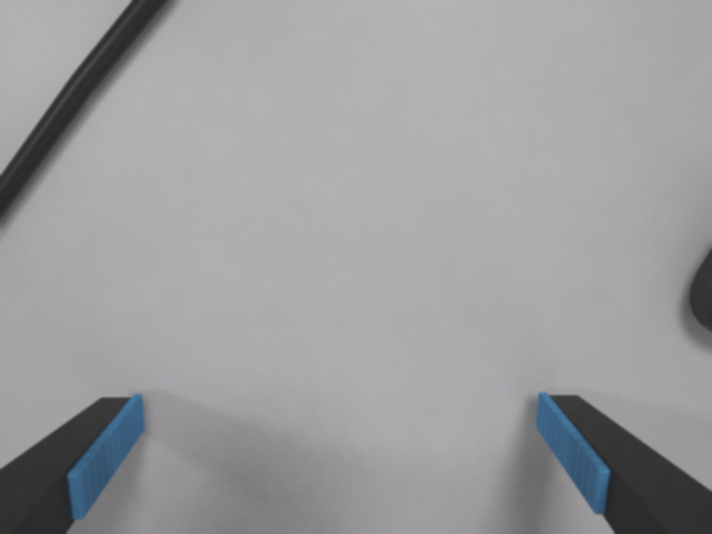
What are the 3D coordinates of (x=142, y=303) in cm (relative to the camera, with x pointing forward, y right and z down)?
(11.8, -4.5, 0.8)

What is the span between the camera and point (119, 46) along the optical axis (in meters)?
0.103

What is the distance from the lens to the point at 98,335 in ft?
0.393

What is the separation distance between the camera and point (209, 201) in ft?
0.374

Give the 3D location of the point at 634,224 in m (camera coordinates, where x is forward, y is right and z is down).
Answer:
(0.117, 0.059, -0.009)

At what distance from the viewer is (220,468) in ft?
0.420

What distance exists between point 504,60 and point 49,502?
0.361 ft

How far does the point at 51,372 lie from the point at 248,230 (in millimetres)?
54

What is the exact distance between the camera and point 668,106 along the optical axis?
11.2 centimetres

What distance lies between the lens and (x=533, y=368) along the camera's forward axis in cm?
12.4

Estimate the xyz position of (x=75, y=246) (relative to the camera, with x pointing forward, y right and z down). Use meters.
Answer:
(0.115, -0.058, -0.004)

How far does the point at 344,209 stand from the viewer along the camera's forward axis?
0.115 m

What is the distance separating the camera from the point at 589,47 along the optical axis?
0.109 m

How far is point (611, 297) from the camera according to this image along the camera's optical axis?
4.76 inches
